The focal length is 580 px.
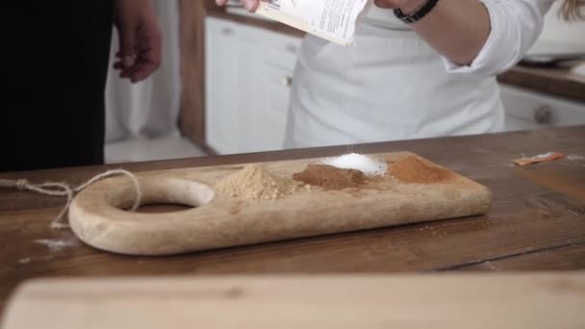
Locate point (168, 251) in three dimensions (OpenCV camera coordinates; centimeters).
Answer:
(-11, 8, 52)

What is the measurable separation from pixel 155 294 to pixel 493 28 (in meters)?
0.79

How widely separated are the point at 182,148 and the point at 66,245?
2.57 m

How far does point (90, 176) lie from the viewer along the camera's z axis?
2.25 feet

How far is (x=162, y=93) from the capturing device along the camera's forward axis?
126 inches

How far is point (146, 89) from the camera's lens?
10.2 ft

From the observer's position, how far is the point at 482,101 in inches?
43.6

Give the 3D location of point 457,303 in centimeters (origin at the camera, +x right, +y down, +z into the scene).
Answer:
(7, 6, 26)

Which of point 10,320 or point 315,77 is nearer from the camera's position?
point 10,320

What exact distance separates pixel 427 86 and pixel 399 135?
0.10 meters

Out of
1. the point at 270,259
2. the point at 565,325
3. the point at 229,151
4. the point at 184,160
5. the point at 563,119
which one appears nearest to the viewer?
the point at 565,325

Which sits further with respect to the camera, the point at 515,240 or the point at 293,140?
the point at 293,140

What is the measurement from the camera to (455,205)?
0.61 meters

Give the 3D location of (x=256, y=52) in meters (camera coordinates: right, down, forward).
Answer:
(-0.15, -0.45, 2.37)

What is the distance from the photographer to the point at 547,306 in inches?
10.4

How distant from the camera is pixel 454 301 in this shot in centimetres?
27

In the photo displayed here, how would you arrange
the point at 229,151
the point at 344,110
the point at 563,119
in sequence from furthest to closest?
1. the point at 229,151
2. the point at 563,119
3. the point at 344,110

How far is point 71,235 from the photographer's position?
0.55 metres

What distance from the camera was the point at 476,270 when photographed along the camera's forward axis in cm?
51

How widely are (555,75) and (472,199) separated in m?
0.87

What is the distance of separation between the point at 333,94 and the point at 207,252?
645 millimetres

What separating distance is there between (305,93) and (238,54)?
4.74 feet

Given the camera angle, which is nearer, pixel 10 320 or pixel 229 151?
pixel 10 320
